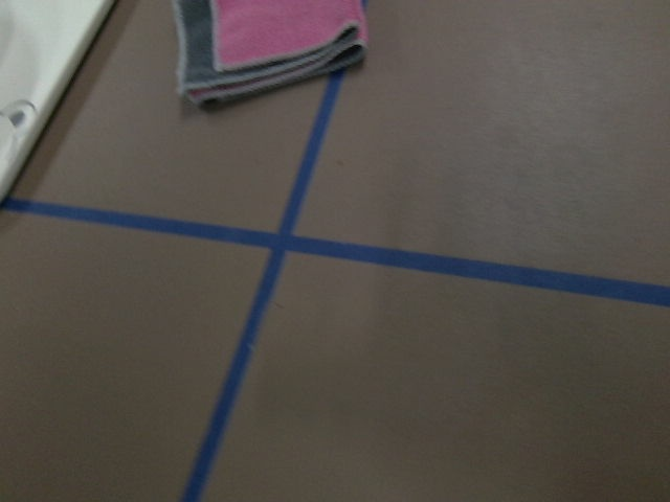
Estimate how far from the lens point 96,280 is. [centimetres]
30.1 cm

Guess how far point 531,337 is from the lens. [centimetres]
24.2 cm

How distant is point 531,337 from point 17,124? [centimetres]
37.3 cm

